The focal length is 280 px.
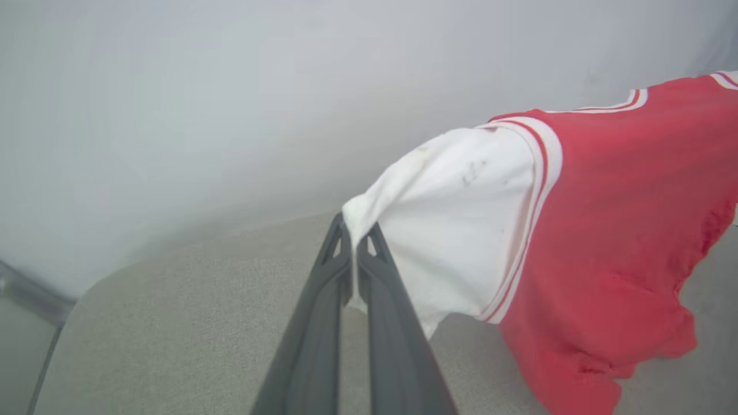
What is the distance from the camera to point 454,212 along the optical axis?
13.6cm

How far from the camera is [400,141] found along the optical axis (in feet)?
1.997

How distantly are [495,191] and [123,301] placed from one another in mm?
469

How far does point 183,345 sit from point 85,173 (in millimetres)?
356

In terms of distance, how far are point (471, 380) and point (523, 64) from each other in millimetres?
594

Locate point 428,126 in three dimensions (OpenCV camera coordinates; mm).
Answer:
(131, -156, 605)

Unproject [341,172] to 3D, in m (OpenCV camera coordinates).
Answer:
(-0.055, -0.057, 0.613)

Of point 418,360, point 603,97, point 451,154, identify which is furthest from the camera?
point 603,97

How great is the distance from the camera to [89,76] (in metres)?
0.367

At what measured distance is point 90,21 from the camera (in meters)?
0.330

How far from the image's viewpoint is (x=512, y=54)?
1.821 feet

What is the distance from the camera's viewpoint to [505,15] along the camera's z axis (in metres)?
0.498

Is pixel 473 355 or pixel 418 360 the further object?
pixel 473 355

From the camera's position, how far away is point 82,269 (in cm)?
56.6

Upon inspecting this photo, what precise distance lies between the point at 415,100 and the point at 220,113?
35.2 centimetres

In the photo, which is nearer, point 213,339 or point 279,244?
point 213,339

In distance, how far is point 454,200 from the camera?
13.3cm

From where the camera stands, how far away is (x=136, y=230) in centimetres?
54.9

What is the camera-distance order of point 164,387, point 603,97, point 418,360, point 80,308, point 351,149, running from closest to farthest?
point 418,360 < point 164,387 < point 80,308 < point 351,149 < point 603,97

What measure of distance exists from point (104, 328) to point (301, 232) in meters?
0.272

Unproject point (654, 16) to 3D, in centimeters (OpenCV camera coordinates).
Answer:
(66.5, -42.2, 59.9)

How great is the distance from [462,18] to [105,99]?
0.574 m
